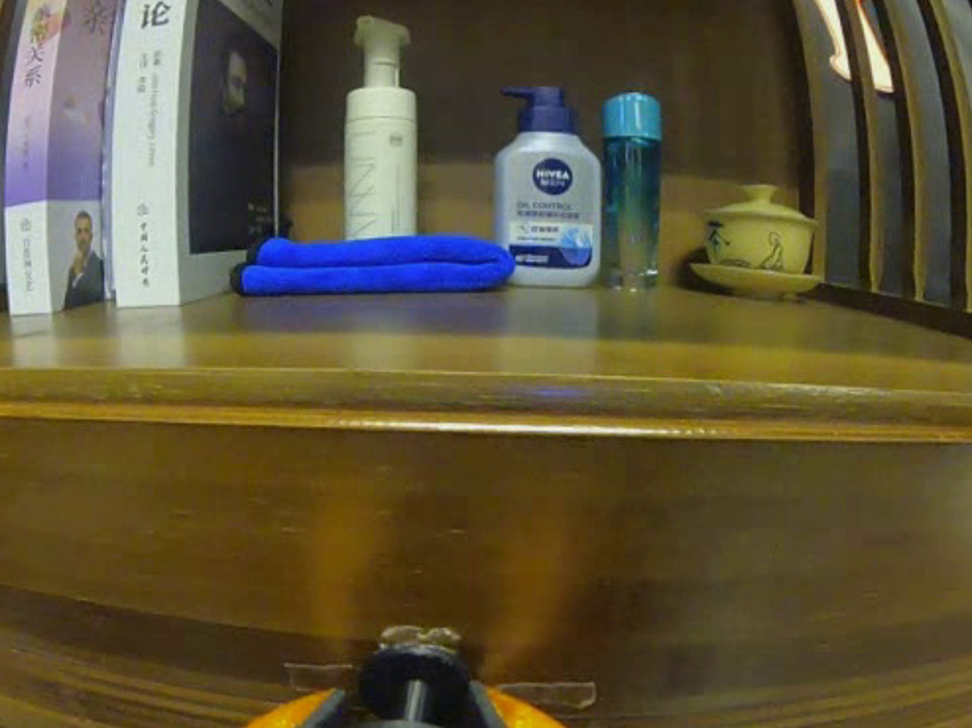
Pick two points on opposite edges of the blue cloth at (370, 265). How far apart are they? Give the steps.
True size ≈ 13.2 cm
Opposite edges: (238, 268), (512, 263)
Size in pixels = sqrt((512 - 238)^2 + (268 - 263)^2) = 274 px
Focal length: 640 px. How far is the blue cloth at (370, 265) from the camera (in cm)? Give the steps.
Distance from the camera = focal length * true size / size in pixels = 640 * 13.2 / 274 = 30.8 cm
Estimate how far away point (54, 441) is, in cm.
14.1
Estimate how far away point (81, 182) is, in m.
0.268
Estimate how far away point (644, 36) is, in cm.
36.6
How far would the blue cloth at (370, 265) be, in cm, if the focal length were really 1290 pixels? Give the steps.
Distance from the camera = focal length * true size / size in pixels = 1290 * 13.2 / 274 = 62.1 cm
